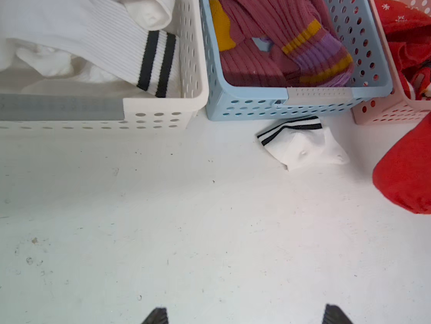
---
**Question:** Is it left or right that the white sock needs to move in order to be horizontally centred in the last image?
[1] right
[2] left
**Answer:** [2] left

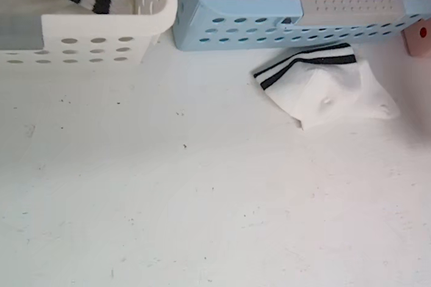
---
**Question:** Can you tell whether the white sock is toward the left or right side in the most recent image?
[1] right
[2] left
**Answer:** [1] right

